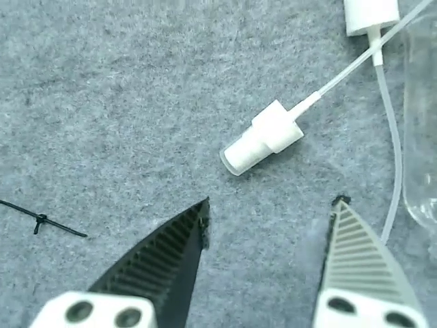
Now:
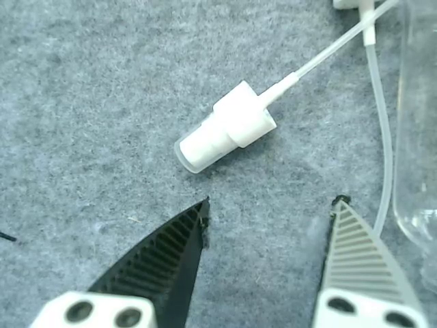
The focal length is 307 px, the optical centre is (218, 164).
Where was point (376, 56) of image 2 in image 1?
[384, 73]
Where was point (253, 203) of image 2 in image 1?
[285, 199]
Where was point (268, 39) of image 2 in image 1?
[293, 63]
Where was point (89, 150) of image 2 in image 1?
[146, 160]
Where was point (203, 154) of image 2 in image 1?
[244, 159]
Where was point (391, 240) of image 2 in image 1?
[403, 225]
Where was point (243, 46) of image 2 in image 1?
[272, 70]
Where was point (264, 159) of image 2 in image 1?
[293, 162]
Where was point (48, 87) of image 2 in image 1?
[112, 111]
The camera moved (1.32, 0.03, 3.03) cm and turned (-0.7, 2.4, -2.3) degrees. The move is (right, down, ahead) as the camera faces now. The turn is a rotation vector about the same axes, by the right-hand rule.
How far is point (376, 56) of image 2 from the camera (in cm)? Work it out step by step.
Match in image 1: (384, 73)
Lens distortion: small
With the camera's turn undone = (384, 73) rotated by (0.7, -2.4, 2.3) degrees = (372, 77)
Parallax in y = 77 - 56 = 21 px
Pixels from centre = 77 - 164 = -87 px
Depth = (focal length · move down - pixels from centre · move ahead) / parallax = (307 · 0.03 - (-87) · 3.03) / 21 = (9.21 - (-263.61)) / 21 = 272.82 / 21 = 13.0 cm
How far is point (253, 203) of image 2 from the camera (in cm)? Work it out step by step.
Match in image 1: (285, 199)
Lens distortion: small
With the camera's turn undone = (285, 199) rotated by (0.7, -2.4, 2.3) degrees = (270, 197)
Parallax in x = 270 - 253 = 17 px
Pixels from centre = 270 - 218 = 52 px
Depth = (focal length · move right - pixels from centre · move ahead) / parallax = (307 · 1.32 - 52 · 3.03) / 17 = (405.24 - 157.56) / 17 = 247.68 / 17 = 14.6 cm
